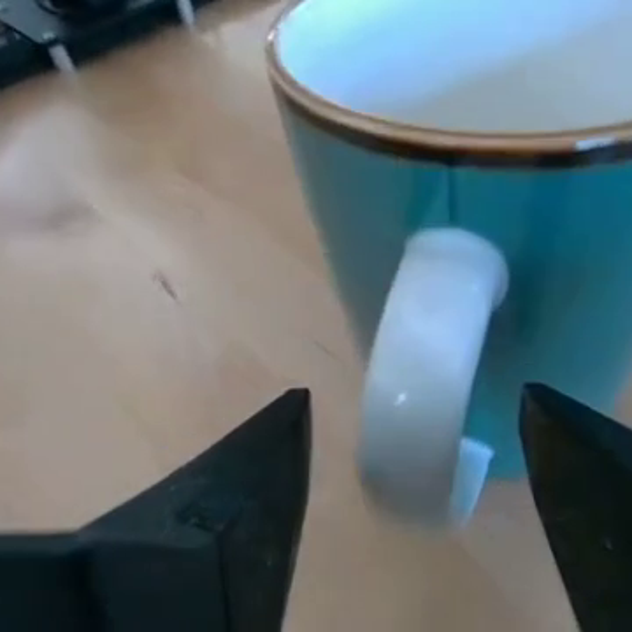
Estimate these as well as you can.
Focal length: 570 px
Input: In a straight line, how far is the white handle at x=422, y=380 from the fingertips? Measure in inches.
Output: Straight-line range from the fingertips to the white handle at x=422, y=380: 1.1 inches.
